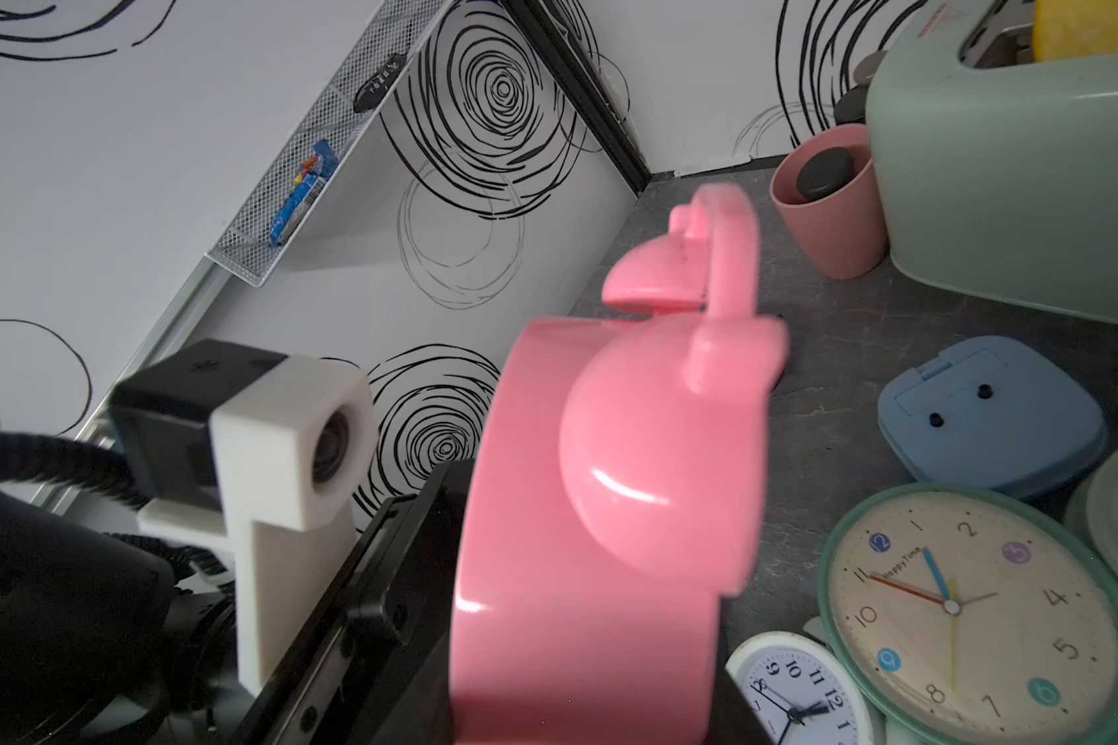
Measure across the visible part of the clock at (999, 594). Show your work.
Physical size ≈ 11.9 cm
Endpoints: (915, 733), (1047, 518)
Apparent size = sqrt((1047 - 915)^2 + (733 - 518)^2) = 252 px
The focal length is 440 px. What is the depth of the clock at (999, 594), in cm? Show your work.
Distance from the camera = focal length * physical size / apparent size = 440 * 11.9 / 252 = 20.8 cm
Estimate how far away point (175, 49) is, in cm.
44.9
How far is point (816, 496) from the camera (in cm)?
34.4
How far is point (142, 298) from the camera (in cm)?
48.1
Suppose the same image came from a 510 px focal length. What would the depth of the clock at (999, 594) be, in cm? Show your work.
Distance from the camera = focal length * physical size / apparent size = 510 * 11.9 / 252 = 24.1 cm
